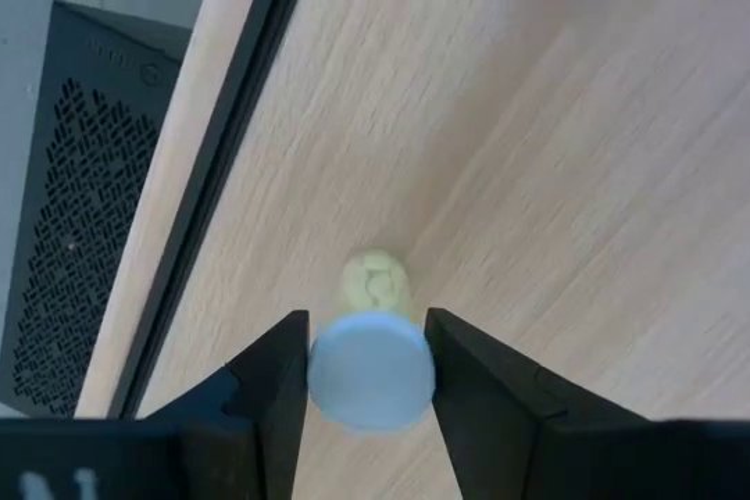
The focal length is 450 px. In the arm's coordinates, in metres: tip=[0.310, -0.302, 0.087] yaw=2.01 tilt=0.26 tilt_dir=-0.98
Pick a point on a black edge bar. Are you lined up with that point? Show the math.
Black edge bar: at (210, 181)
Where the gripper would land: (369, 328)
Error right in the image ≈ -0.060 m
Error up in the image ≈ 0.024 m
Image right, in the arm's axes = (cos(yaw), sin(yaw)) = (cos(2.01), sin(2.01)) = (-0.425, 0.905)
Image up, in the arm's axes = (-sin(yaw), cos(yaw)) = (-0.905, -0.425)
Move = error right · image right + error up · image up = -0.060 · (-0.425, 0.905) + 0.024 · (-0.905, -0.425) = (0.004, -0.065) m
Goal = tip + move = (0.310, -0.302) + (0.004, -0.065) = (0.314, -0.367) m
Distance to move = √(0.004² + (-0.065)²) = 0.065 m
Lined up (within 0.02 m)? 0.065 ≥ 0.02, so no
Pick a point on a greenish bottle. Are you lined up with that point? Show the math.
Greenish bottle: at (372, 364)
Where the gripper would land: (369, 328)
Error right in the image ≈ 0.004 m
Error up in the image ≈ 0.004 m
Image right, in the arm's axes = (cos(yaw), sin(yaw)) = (cos(2.01), sin(2.01)) = (-0.425, 0.905)
Image up, in the arm's axes = (-sin(yaw), cos(yaw)) = (-0.905, -0.425)
Move = error right · image right + error up · image up = 0.004 · (-0.425, 0.905) + 0.004 · (-0.905, -0.425) = (-0.005, 0.002) m
Goal = tip + move = (0.310, -0.302) + (-0.005, 0.002) = (0.305, -0.300) m
Distance to move = √((-0.005)² + 0.002²) = 0.005 m
Lined up (within 0.02 m)? 0.005 < 0.02, so yes
